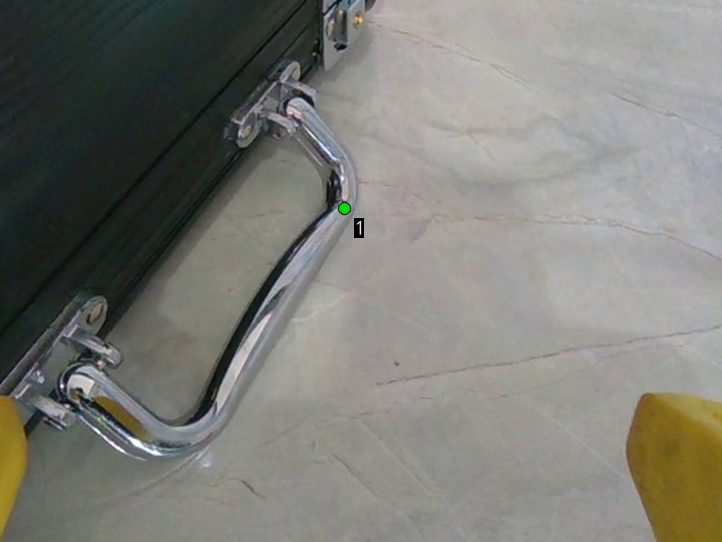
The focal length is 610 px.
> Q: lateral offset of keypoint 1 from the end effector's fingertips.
right by 0.7 centimeters
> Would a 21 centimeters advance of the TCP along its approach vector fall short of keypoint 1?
no
